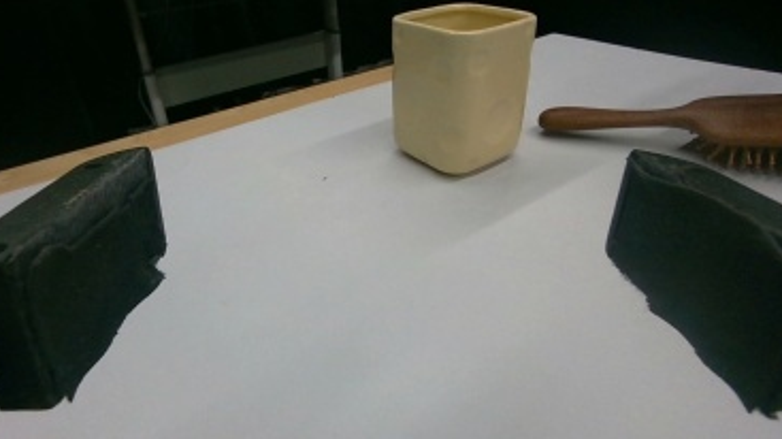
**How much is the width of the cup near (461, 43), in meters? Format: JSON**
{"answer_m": 0.097}

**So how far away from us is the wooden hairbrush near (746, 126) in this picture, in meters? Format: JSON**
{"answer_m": 0.327}

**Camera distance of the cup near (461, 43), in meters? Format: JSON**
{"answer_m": 0.295}

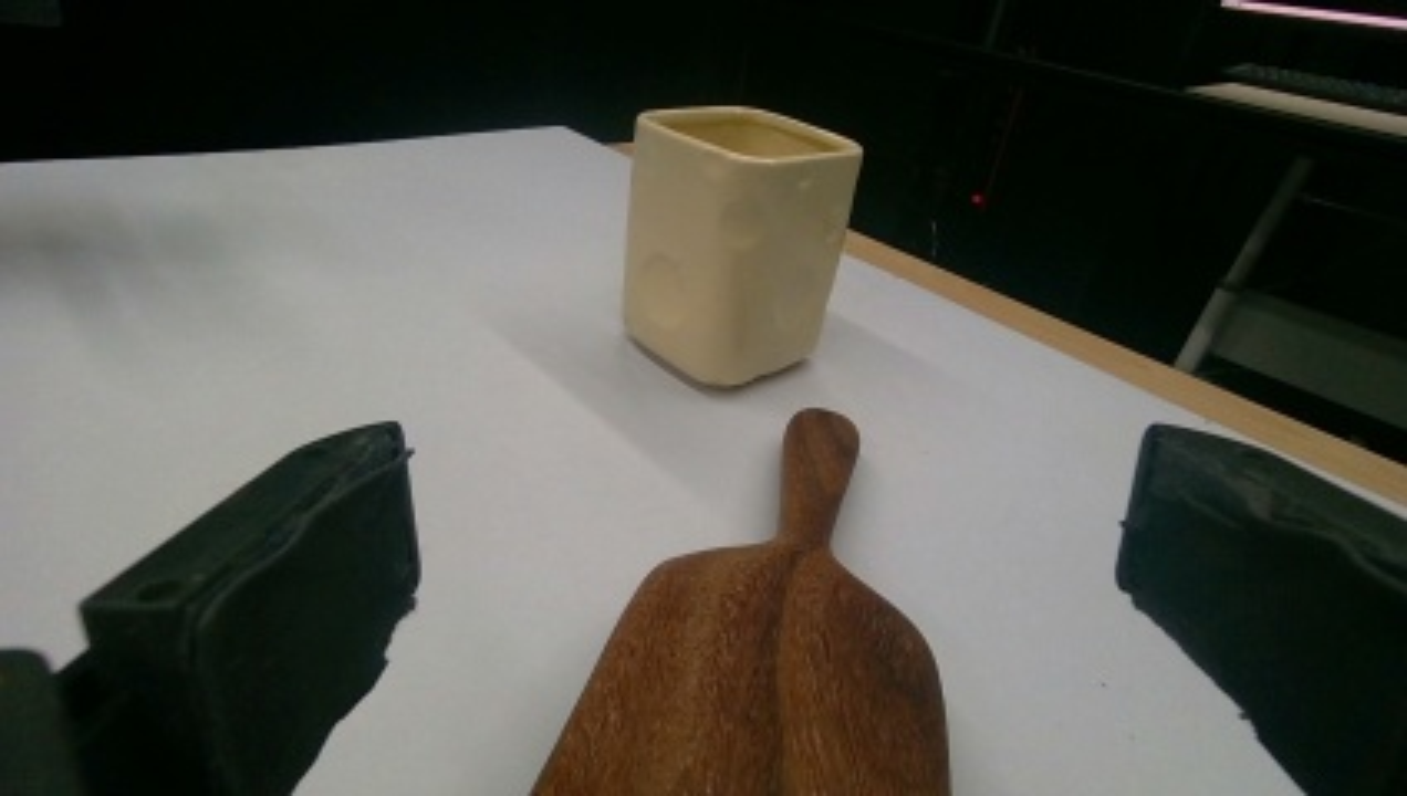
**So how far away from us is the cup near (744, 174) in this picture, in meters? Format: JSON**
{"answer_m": 0.277}

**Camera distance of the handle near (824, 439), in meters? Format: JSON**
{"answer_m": 0.272}

